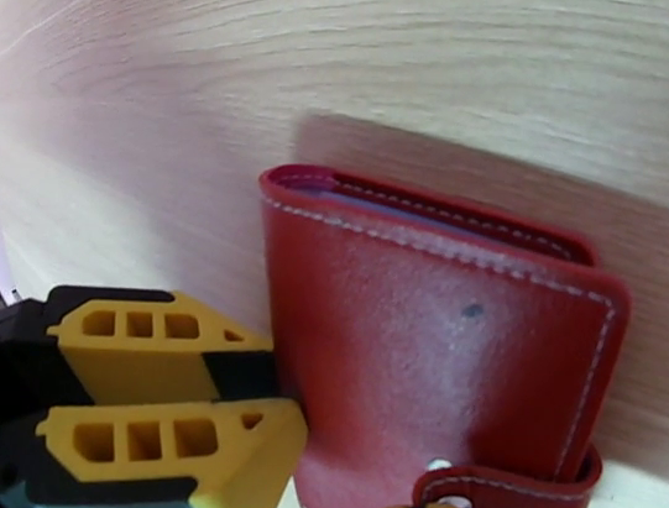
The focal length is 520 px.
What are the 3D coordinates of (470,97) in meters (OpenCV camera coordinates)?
(0.023, -0.028, 0.086)

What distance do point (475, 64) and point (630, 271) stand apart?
0.044 m

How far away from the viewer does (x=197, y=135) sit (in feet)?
0.489

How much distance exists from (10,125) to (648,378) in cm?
43.5

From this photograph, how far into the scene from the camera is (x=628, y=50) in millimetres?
65

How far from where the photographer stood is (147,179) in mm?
180

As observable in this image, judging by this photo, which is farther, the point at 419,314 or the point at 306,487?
the point at 306,487

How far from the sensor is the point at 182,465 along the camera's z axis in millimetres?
99

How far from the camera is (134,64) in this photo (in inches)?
6.52

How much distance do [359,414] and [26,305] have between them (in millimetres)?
97

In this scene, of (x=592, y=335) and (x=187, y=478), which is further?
(x=187, y=478)

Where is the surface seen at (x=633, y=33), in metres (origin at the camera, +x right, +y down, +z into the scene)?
(0.043, -0.034, 0.063)

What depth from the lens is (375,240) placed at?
9.0cm

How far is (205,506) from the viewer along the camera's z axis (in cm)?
9.4

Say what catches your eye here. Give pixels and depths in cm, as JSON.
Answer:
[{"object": "card holder", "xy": [433, 352], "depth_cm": 9.0}]

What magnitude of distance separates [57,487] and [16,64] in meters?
0.328

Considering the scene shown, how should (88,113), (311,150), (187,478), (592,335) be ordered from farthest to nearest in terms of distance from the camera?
(88,113), (311,150), (187,478), (592,335)

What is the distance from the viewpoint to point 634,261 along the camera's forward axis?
0.075 meters
